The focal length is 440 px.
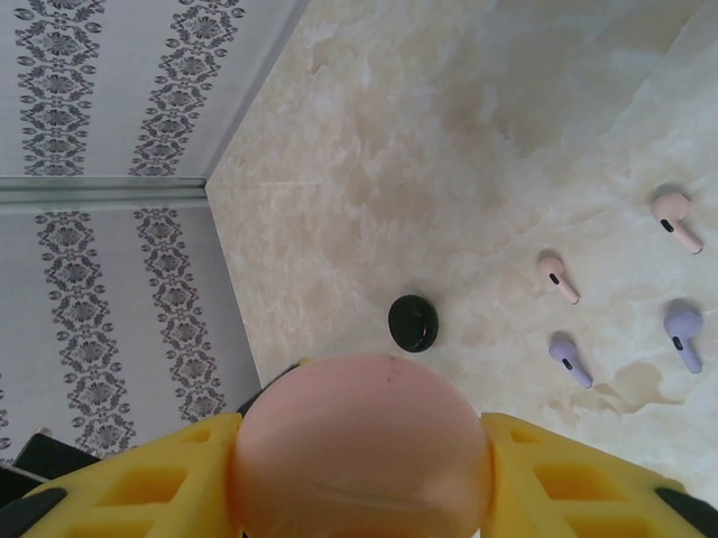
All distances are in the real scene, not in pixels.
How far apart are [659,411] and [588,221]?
0.115 metres

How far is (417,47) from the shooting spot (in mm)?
346

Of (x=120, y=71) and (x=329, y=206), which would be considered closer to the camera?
(x=329, y=206)

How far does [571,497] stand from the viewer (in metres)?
0.061

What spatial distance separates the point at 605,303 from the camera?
262mm

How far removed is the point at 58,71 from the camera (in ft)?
1.565

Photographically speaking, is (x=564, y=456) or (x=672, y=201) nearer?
(x=564, y=456)

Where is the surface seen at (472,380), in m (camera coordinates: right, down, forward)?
(0.090, 0.084, 0.348)

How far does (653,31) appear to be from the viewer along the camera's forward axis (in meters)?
0.226

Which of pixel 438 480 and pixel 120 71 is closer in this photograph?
pixel 438 480

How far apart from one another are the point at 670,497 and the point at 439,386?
0.122 feet

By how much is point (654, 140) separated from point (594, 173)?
1.34 inches

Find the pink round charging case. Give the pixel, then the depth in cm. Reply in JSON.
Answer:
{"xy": [359, 426], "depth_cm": 7.5}

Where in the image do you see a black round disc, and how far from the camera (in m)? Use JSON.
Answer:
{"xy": [413, 323], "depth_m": 0.366}

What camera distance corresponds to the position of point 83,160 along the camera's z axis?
63.1cm

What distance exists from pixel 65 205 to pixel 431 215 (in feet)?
1.940

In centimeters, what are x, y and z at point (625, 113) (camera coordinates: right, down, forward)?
(14.7, -8.8, 24.0)

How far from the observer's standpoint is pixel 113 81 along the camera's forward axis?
51.4cm

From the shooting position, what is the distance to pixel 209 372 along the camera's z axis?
0.700 metres
